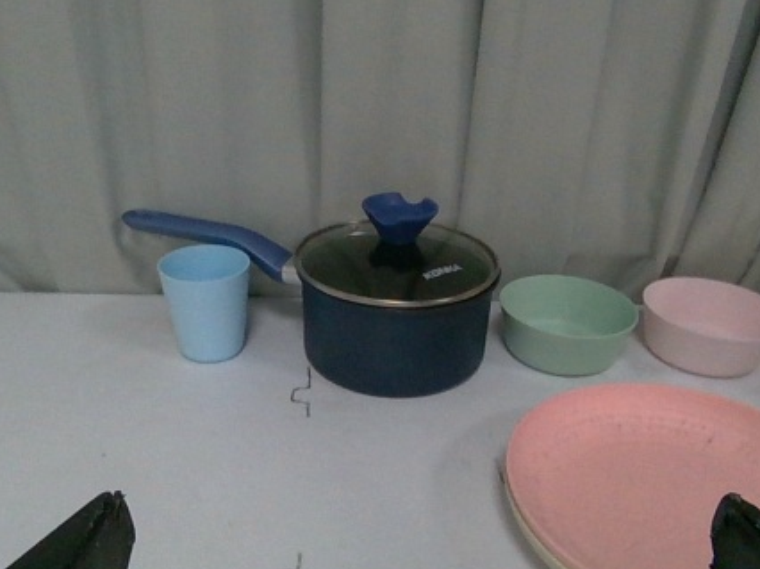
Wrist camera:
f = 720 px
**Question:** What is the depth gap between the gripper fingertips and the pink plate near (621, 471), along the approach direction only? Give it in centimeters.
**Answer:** 30.2 centimeters in the pointing direction.

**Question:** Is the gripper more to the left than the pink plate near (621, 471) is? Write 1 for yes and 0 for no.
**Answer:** 1

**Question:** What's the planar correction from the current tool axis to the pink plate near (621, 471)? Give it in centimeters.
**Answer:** Move 18.3 centimeters to the right and 24.7 centimeters down.

